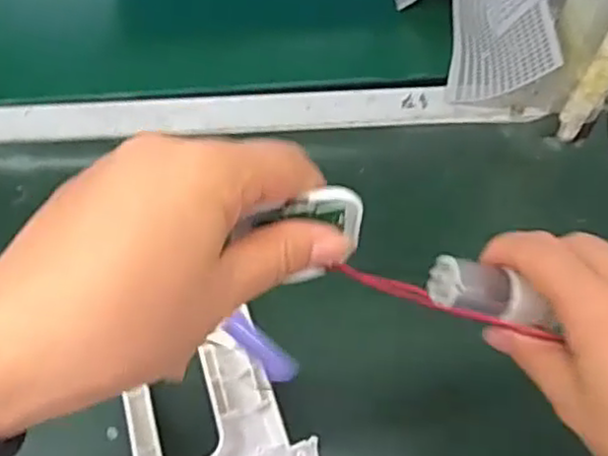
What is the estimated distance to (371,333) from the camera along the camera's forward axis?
0.457 metres

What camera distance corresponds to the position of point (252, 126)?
548 mm

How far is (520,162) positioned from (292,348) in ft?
0.827

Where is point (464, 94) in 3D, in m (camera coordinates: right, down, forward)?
(0.139, -0.117, 0.578)

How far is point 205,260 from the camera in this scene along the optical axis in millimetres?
208

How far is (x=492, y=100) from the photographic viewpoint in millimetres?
583

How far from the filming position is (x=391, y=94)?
581 mm

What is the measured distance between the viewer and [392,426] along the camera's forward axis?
453 millimetres

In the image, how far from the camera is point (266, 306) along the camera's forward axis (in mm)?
449

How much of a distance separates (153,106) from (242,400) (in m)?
0.252

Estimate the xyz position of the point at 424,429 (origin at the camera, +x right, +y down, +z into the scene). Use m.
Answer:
(0.077, 0.125, 0.454)

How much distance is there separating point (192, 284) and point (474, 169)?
393mm

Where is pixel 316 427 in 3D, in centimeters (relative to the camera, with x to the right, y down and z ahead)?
(0.9, 12.1, 44.6)

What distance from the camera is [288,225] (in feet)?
0.790

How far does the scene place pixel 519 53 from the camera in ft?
1.804
